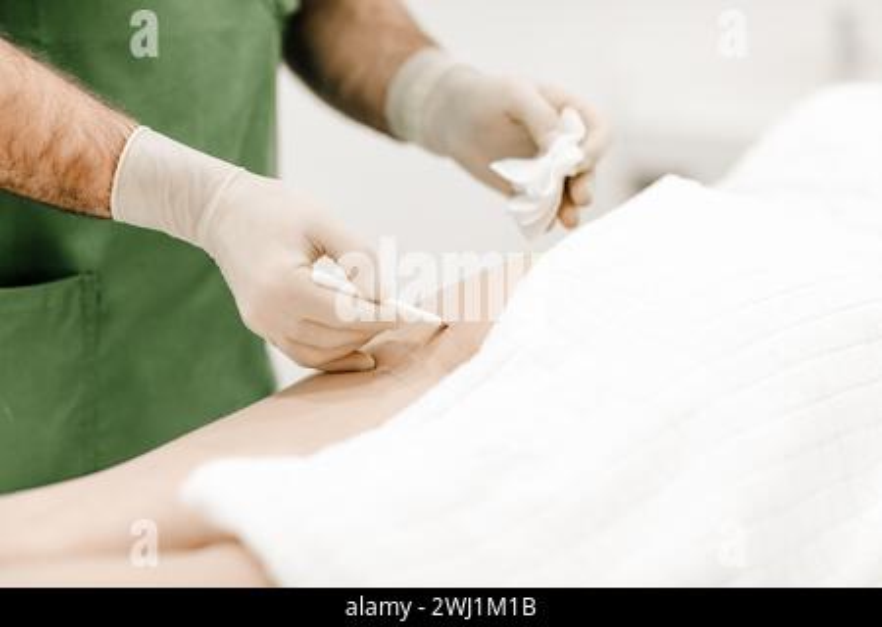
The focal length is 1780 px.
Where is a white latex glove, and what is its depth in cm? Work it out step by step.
Location: (257, 247)
Edges: (126, 145), (371, 337)
Apparent size = √((371 − 126)² + (337 − 145)²) = 311 px
Real size ≈ 21.0 cm
Depth = focal length × real size ÷ apparent size = 1780 × 21.0 ÷ 311 = 120.2 cm
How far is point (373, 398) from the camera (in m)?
1.146
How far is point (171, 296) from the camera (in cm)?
142.7
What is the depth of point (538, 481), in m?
0.980
